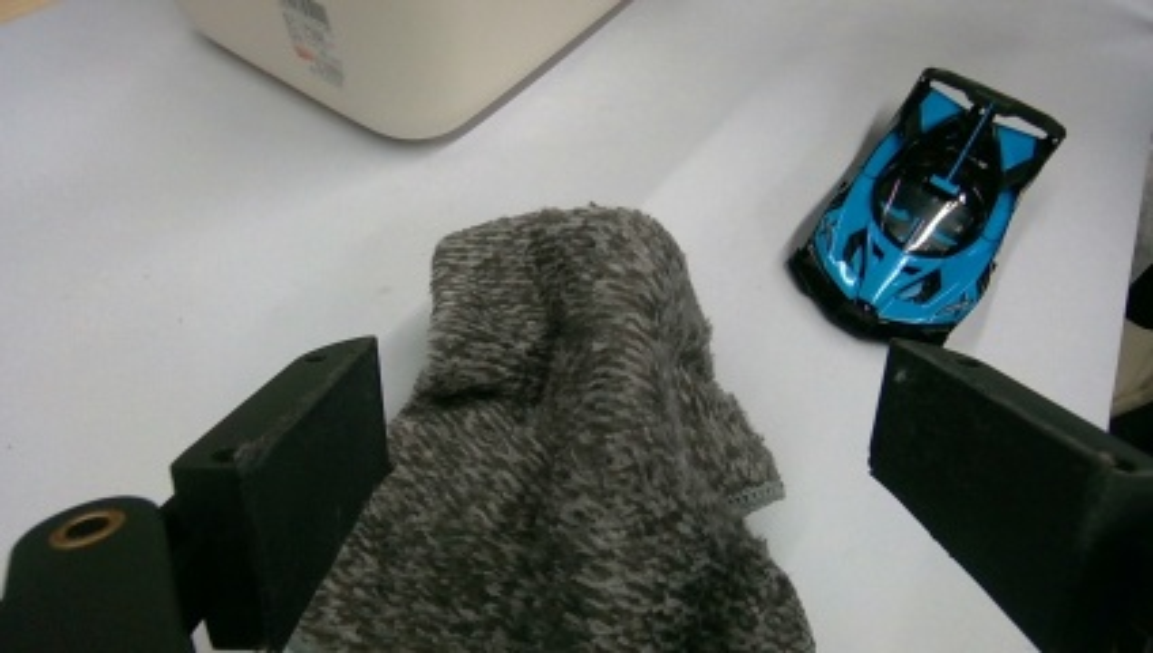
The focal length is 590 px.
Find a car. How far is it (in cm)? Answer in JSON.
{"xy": [896, 265], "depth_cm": 22.8}
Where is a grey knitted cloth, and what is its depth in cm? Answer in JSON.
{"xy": [550, 537], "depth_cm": 11.7}
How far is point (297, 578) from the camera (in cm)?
7.0
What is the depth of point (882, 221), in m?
0.238
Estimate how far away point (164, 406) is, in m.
0.194
